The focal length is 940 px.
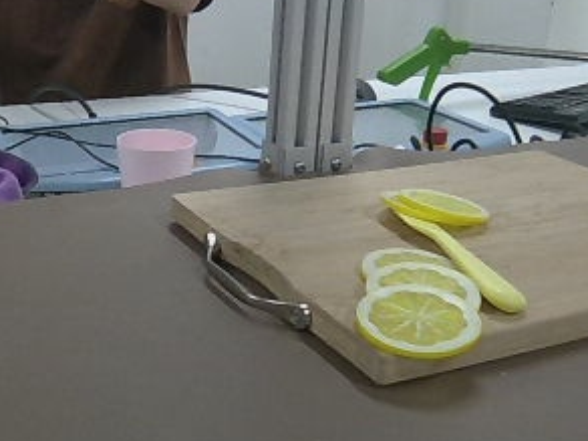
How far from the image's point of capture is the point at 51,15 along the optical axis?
1.51 m

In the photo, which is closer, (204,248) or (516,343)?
(516,343)

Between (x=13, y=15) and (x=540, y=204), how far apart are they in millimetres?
1118

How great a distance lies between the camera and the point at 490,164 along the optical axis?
733mm

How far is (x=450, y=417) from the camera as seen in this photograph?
0.42 meters

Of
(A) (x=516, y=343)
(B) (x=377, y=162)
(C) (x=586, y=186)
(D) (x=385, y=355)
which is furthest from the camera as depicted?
(B) (x=377, y=162)

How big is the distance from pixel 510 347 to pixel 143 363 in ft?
0.59

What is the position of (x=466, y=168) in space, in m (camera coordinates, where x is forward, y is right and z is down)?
(0.724, 0.130, -0.040)

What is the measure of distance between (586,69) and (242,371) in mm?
1457

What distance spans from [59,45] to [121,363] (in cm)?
120.2

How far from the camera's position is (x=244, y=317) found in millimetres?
495

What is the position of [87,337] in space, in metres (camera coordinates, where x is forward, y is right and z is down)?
(0.462, -0.103, 0.058)

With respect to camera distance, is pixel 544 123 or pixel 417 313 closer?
pixel 417 313

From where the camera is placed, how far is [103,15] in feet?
4.99

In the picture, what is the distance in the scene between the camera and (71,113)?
4.091 ft

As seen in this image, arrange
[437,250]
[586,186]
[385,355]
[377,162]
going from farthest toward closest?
[377,162], [586,186], [437,250], [385,355]

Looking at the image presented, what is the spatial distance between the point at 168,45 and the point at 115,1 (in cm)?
12.8

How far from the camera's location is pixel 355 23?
698 mm

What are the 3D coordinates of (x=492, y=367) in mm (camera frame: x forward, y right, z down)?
(463, 95, 71)

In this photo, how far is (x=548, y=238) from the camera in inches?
23.17

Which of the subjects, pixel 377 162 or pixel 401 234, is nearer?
pixel 401 234

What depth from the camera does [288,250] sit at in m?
0.54

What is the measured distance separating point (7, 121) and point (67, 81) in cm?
37.7
